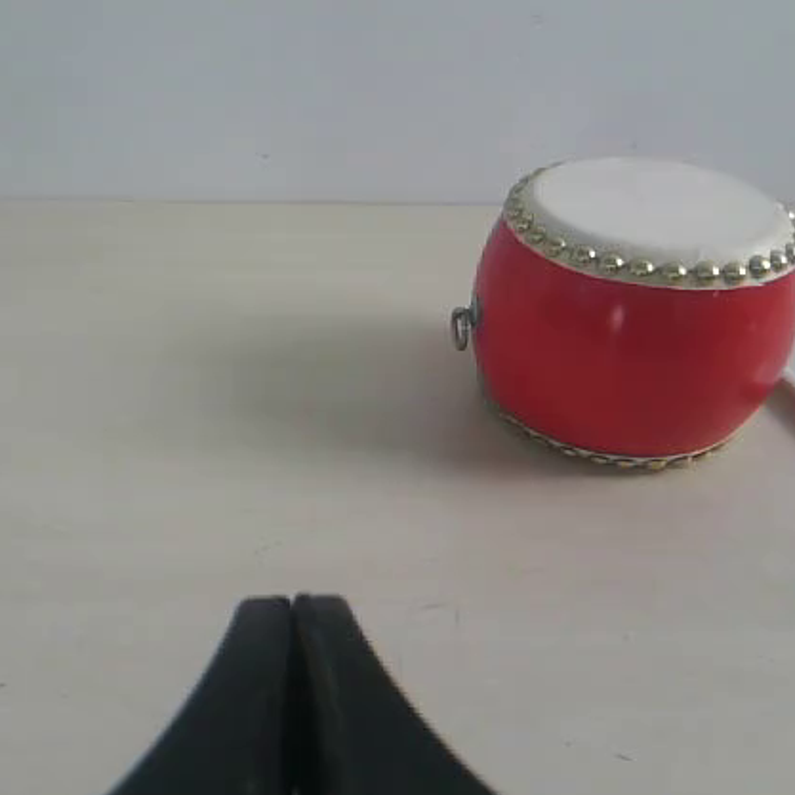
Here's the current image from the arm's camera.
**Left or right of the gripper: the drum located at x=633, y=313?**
Right.

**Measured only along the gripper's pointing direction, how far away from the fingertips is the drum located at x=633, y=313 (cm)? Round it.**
26cm.

